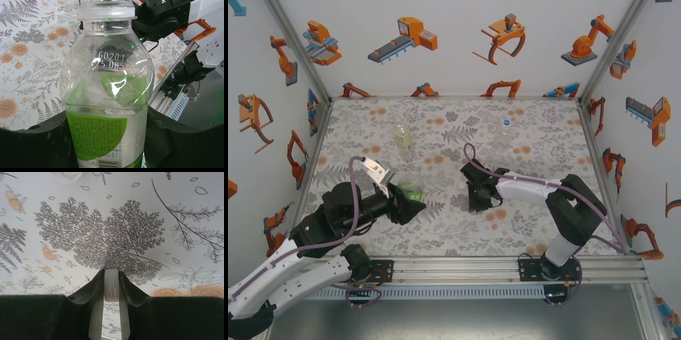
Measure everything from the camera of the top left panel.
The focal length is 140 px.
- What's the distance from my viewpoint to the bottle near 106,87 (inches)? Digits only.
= 3
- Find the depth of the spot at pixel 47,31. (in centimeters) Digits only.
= 45
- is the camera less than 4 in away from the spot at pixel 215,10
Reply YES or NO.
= NO
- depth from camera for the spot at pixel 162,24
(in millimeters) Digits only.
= 235
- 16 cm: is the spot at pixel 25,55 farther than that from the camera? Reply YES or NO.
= YES
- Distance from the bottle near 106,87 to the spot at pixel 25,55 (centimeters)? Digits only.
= 41
